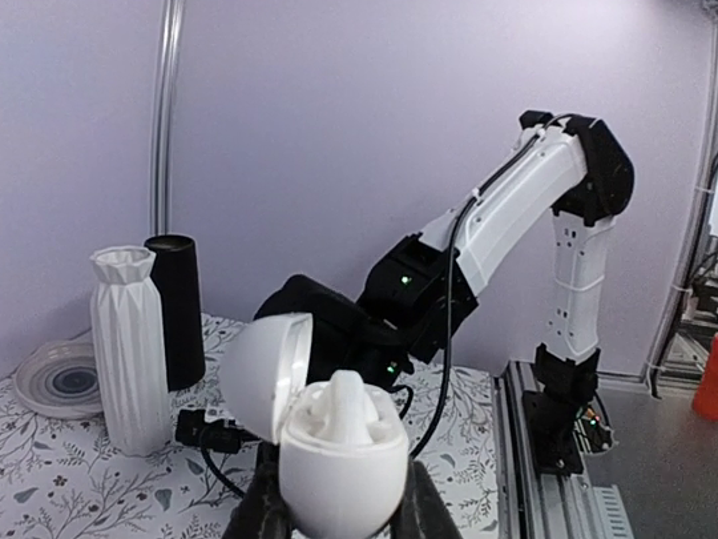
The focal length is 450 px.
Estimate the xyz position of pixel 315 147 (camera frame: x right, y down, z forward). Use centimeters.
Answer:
(-7.6, -21.6, 77.8)

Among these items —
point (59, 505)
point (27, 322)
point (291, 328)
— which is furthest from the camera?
point (27, 322)

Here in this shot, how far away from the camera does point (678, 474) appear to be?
0.497 m

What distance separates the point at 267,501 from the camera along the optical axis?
0.076 metres

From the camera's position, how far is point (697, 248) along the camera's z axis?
2.160 ft

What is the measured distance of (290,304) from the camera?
0.318 metres

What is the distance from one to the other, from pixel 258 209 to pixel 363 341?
56.1 cm

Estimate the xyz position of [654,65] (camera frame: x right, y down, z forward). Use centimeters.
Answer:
(50.6, -33.6, 60.4)

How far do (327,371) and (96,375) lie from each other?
449 mm

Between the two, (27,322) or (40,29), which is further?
(27,322)

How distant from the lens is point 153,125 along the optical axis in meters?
0.810

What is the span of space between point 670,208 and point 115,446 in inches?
36.15

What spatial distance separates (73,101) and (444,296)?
0.643 metres

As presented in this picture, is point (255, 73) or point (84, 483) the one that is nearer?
point (84, 483)

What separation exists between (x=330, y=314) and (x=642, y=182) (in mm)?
640

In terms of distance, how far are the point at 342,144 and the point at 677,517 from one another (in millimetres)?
769

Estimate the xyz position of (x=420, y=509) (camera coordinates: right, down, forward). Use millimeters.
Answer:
(12, 43, 74)

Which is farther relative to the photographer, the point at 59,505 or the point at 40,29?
the point at 40,29

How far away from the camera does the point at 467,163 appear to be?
0.731m

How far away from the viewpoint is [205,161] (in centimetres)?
83.4

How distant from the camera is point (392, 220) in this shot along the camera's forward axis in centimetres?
78.6

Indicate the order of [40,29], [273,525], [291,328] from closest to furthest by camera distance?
[273,525]
[291,328]
[40,29]

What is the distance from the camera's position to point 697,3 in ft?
1.791
